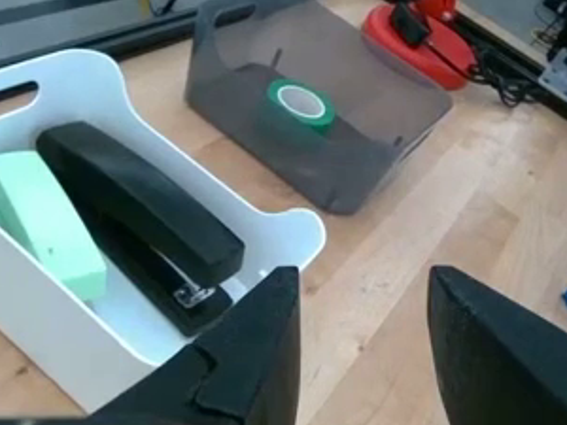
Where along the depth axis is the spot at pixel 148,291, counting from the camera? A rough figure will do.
0.36 meters
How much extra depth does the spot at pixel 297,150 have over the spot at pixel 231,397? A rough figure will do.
0.40 meters
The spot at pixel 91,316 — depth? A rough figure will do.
0.25 meters
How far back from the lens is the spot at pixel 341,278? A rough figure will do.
0.43 meters
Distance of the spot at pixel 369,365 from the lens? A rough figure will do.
0.39 meters
